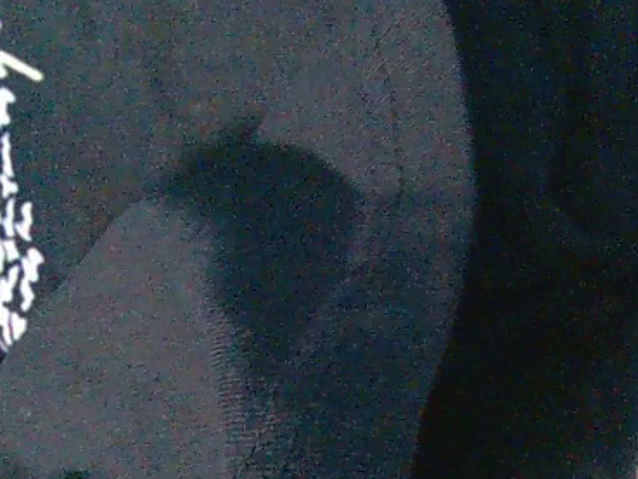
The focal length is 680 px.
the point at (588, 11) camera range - 0.121 m
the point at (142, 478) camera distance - 0.180 m
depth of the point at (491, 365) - 0.133 m
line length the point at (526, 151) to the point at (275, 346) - 0.058 m
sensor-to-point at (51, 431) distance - 0.193 m
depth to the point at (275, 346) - 0.123 m
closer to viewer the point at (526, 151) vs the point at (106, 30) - The point at (526, 151)
